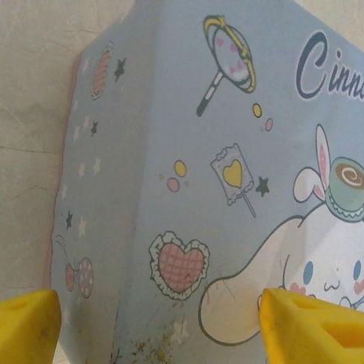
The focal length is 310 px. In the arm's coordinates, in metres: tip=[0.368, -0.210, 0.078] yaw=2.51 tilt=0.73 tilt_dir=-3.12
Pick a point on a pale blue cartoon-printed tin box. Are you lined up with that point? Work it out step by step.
Pale blue cartoon-printed tin box: pixel (169, 118)
Going straight down, the gripper lands at: (159, 306)
Gap right in the image ≈ -0.005 m, ignoring height (the point only appears right of the landing spot because of the viewpoint)
Gap up in the image ≈ 0.053 m
Image right, in the arm's axes = (cos(yaw), sin(yaw)) = (cos(2.51), sin(2.51)) = (-0.807, 0.590)
Image up, in the arm's axes = (-sin(yaw), cos(yaw)) = (-0.590, -0.807)
Move = gap right × image right + gap up × image up = -0.005 × (-0.807, 0.590) + 0.053 × (-0.590, -0.807) = (-0.027, -0.046) m
Goal = tip + move = (0.368, -0.210) + (-0.027, -0.046) = (0.341, -0.256) m
Distance to move = √((-0.027)² + (-0.046)²) = 0.053 m
Lined up (within 0.02 m)? 0.053 ≥ 0.02, so no
